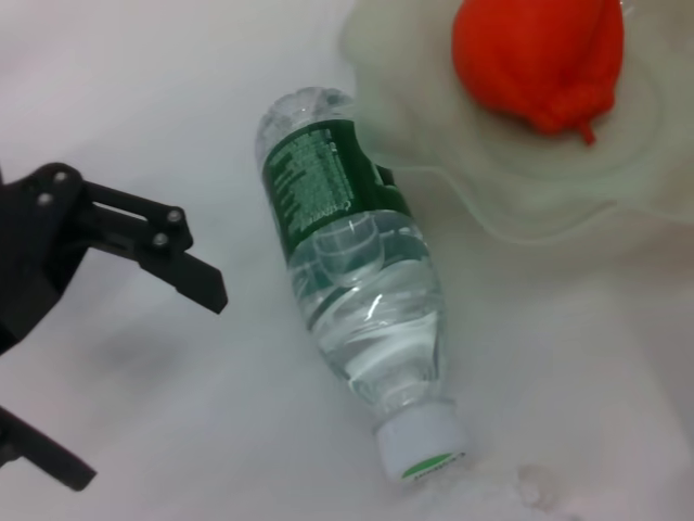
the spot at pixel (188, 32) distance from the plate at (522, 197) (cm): 24.7
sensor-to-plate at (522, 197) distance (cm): 30.6
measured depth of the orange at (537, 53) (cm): 29.0
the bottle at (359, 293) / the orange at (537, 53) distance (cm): 13.9
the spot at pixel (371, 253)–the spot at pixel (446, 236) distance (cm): 7.2
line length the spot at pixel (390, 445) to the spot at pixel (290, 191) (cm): 10.7
